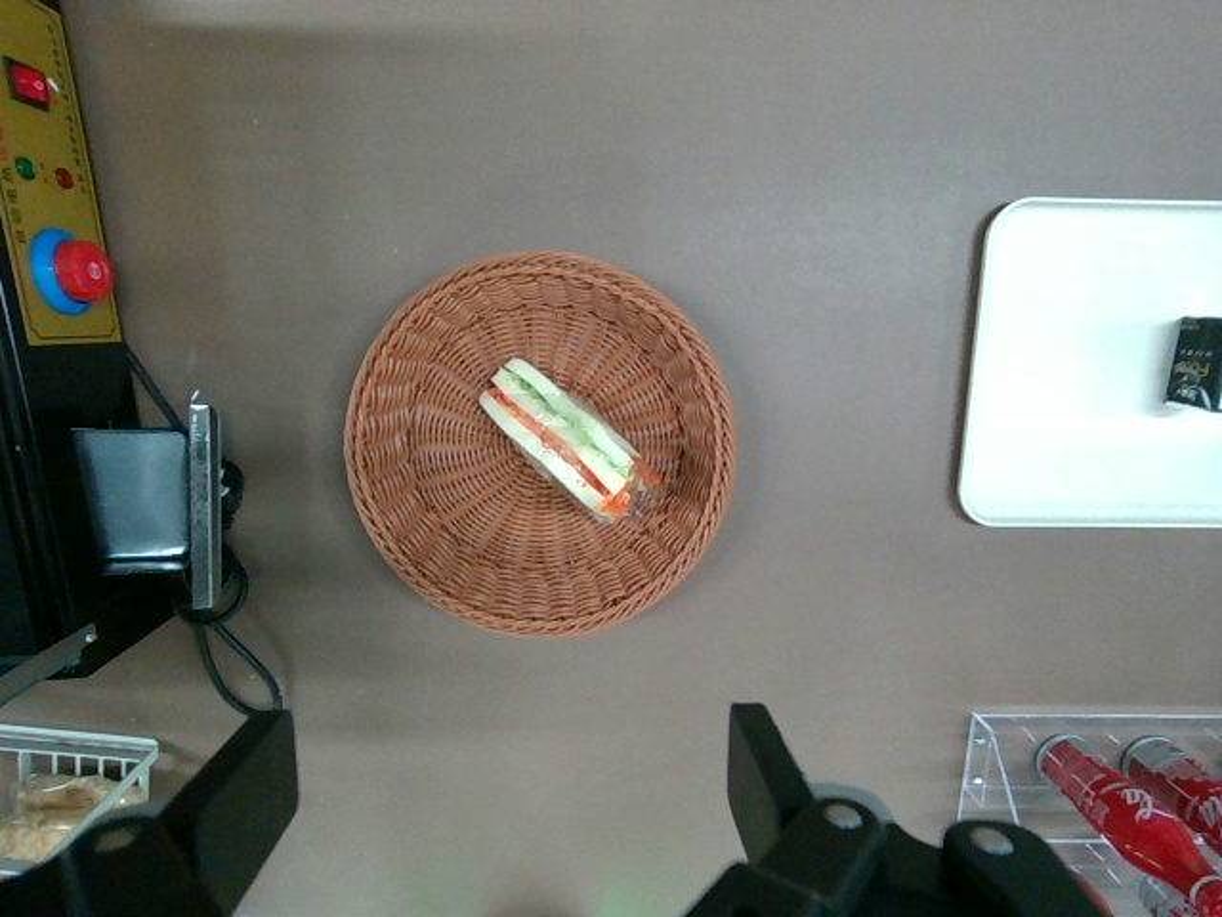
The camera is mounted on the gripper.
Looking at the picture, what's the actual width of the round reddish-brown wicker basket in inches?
11.6
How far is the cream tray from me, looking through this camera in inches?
24.1
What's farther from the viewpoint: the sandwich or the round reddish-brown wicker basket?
round reddish-brown wicker basket
